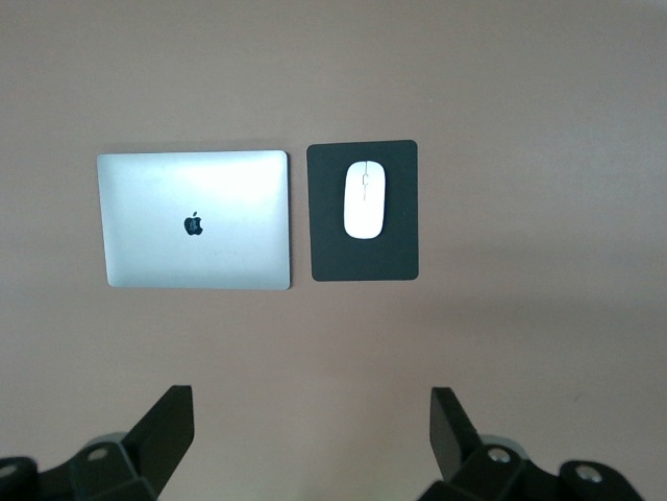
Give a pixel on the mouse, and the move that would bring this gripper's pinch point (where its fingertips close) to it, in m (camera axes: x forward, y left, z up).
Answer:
[365, 198], offset (0.429, -0.052, 0.144)

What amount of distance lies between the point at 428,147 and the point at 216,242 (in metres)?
0.35

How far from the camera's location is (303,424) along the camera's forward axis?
0.67 metres

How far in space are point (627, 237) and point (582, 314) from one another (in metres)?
0.13

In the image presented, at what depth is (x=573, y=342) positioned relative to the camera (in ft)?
2.02

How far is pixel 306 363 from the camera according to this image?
2.154 feet

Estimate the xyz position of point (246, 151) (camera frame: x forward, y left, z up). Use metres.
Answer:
(0.609, 0.136, 0.155)

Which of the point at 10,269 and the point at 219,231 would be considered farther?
the point at 10,269

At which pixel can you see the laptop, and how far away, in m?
[195, 219], 0.630 m

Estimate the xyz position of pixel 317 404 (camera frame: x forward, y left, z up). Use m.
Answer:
(0.666, 0.032, -0.246)

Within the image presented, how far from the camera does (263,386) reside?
66.9 cm

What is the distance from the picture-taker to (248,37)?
23.24 inches

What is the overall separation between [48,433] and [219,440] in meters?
0.32

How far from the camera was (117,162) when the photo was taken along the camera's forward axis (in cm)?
62.9

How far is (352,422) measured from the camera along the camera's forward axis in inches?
26.18

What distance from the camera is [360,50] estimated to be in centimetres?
58.0

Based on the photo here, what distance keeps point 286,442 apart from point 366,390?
16.6 cm

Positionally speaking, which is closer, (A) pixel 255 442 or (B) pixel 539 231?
(B) pixel 539 231

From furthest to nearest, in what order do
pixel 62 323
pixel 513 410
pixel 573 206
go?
1. pixel 62 323
2. pixel 513 410
3. pixel 573 206
